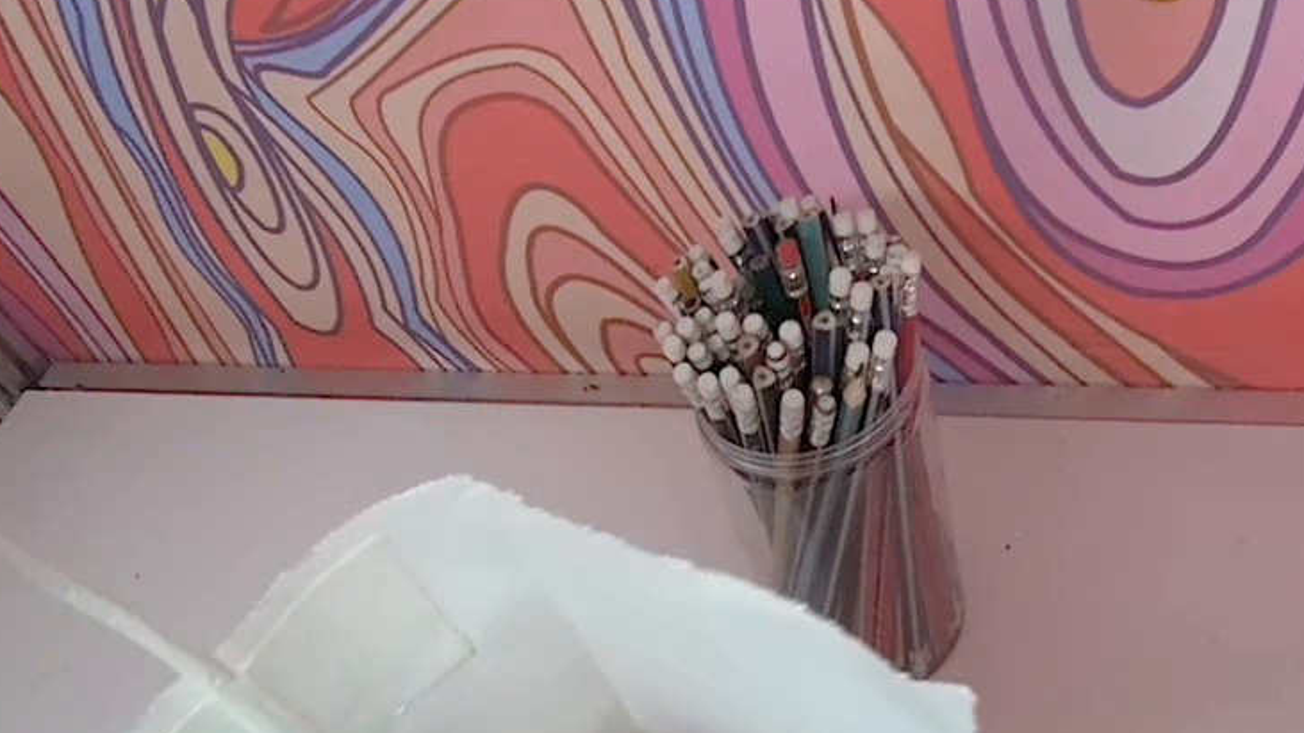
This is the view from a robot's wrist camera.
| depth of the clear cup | 44 centimeters |
